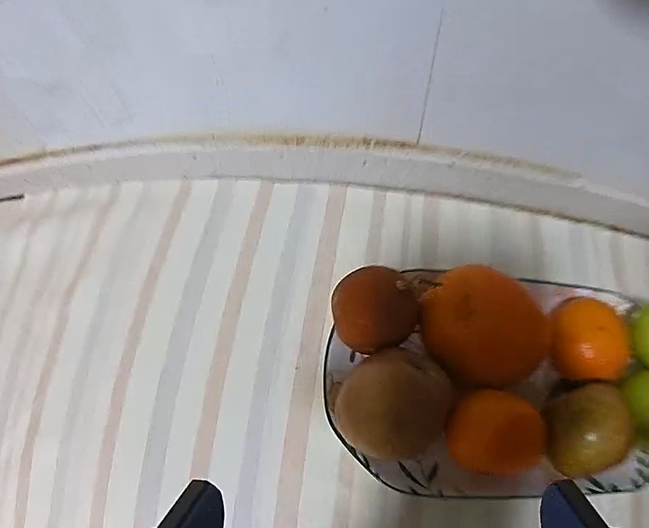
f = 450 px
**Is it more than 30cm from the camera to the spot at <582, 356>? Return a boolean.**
False

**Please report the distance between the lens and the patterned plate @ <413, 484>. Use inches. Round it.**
9in.

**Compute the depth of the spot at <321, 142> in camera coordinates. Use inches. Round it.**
14in.

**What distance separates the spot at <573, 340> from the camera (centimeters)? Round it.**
25cm.

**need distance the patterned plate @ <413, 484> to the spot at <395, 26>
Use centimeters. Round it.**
29cm.

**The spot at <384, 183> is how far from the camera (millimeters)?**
373mm.

